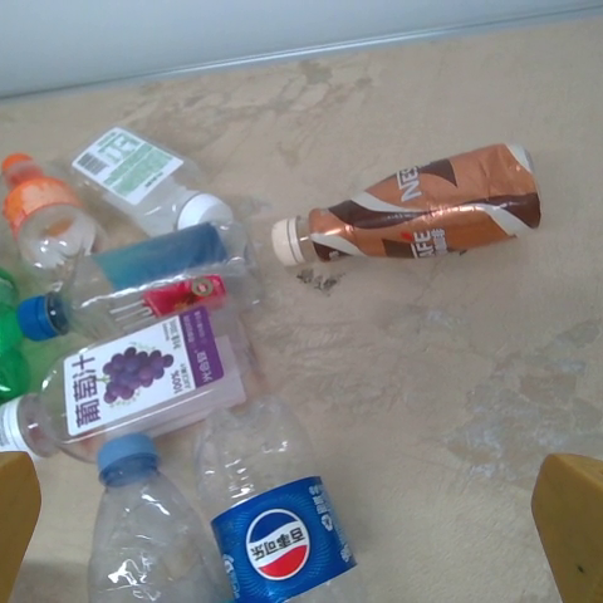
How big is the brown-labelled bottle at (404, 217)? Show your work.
Actual span ≈ 16.2 cm
Endpoints: (275, 253), (535, 182)
Span in pixels = sqrt((535 - 275)^2 + (253 - 182)^2) = 270 px
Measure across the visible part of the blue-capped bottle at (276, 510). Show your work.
Actual span ≈ 5.3 cm
Endpoints: (214, 533), (327, 493)
Span in pixels = sqrt((327 - 214)^2 + (533 - 493)^2) = 120 px
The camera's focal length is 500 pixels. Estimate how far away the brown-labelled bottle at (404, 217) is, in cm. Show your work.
Distance from the camera = focal length * actual span / span in pixels = 500 * 16.2 / 270 = 30.0 cm
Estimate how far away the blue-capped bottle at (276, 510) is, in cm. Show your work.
Distance from the camera = focal length * actual span / span in pixels = 500 * 5.3 / 120 = 22.1 cm
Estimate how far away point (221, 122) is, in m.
0.465
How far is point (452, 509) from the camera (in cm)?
25.1
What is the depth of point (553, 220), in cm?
33.0
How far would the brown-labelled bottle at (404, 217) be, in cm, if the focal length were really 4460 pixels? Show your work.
Distance from the camera = focal length * actual span / span in pixels = 4460 * 16.2 / 270 = 267.6 cm
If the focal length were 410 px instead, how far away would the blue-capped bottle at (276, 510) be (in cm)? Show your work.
Distance from the camera = focal length * actual span / span in pixels = 410 * 5.3 / 120 = 18.1 cm
